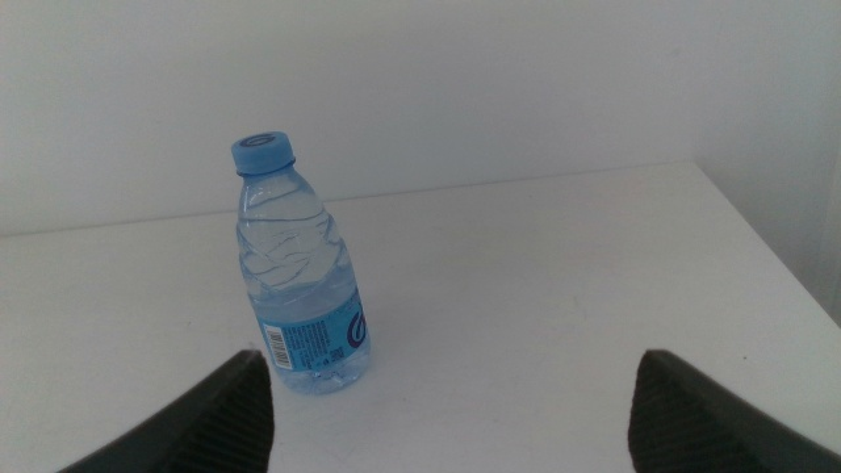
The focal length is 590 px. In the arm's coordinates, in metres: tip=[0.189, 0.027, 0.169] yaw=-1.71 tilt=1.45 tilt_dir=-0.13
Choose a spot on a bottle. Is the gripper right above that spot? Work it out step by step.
Bottle: pixel (301, 268)
Going straight down, the gripper lands: below the image
Error right in the image ≈ -0.085 m
Error up in the image ≈ 0.205 m
Image right, in the arm's axes = (cos(yaw), sin(yaw)) = (cos(-1.71), sin(-1.71)) = (-0.139, -0.990)
Image up, in the arm's axes = (-sin(yaw), cos(yaw)) = (0.990, -0.139)
Move = error right · image right + error up · image up = -0.085 · (-0.139, -0.990) + 0.205 · (0.990, -0.139) = (0.215, 0.056) m
New position = tip + move = (0.189, 0.027) + (0.215, 0.056) = (0.404, 0.083) m
Distance to move = √(0.215² + 0.056²) = 0.222 m
Lined up (within 0.02 m)? 0.222 ≥ 0.02, so no
